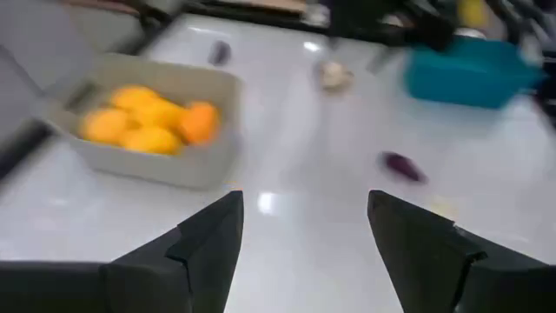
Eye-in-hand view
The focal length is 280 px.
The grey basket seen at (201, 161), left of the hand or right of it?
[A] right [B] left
B
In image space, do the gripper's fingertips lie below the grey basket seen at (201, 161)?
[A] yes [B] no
A
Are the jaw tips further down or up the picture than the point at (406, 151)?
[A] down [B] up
A
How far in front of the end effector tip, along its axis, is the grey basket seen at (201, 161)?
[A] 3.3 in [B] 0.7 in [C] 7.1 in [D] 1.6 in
C
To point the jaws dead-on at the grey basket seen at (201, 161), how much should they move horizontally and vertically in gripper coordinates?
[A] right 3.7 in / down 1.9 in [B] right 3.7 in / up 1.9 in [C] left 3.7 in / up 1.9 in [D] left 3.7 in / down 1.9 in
D
